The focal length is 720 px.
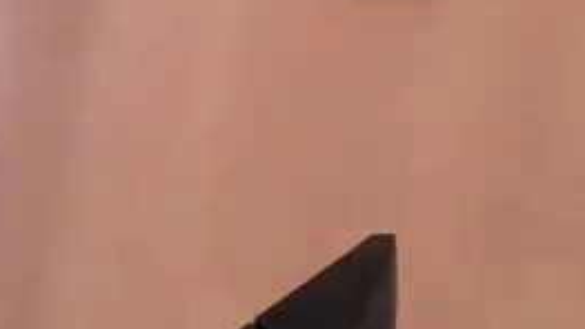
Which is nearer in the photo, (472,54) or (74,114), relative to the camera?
(472,54)

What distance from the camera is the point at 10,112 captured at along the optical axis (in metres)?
0.322

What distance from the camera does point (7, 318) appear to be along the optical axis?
324 millimetres

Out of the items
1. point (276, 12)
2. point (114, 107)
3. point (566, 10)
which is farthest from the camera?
point (114, 107)

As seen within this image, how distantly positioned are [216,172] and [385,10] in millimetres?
87

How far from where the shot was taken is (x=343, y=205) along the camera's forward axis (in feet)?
0.835

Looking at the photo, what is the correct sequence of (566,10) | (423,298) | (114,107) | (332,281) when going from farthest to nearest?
(114,107), (423,298), (566,10), (332,281)

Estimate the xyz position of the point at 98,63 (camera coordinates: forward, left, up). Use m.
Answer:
(0.301, 0.075, 0.040)

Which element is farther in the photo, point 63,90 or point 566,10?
point 63,90

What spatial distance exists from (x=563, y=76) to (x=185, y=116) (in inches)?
5.56

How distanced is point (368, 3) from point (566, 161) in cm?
8.7

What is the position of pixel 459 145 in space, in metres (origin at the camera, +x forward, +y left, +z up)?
(0.235, -0.056, 0.006)

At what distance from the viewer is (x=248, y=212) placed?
10.70 inches

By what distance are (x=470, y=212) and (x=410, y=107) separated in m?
0.041

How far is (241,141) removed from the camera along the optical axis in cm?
27.3

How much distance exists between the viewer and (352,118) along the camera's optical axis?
0.252 m

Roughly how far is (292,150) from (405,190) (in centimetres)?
4.5

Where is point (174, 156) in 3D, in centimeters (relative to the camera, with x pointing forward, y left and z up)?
(28.6, 4.3, 0.3)

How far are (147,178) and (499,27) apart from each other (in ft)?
0.479

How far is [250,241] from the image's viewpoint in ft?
0.891

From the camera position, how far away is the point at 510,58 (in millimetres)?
227

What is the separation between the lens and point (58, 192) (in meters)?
0.311

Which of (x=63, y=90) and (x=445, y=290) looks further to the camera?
(x=63, y=90)
